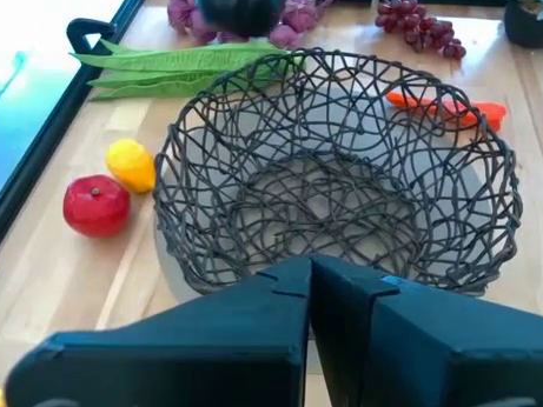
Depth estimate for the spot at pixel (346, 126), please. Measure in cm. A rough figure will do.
48 cm, roughly.

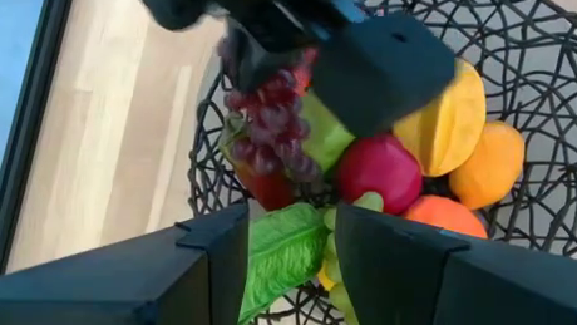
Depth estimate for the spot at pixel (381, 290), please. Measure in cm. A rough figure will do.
8 cm, roughly.

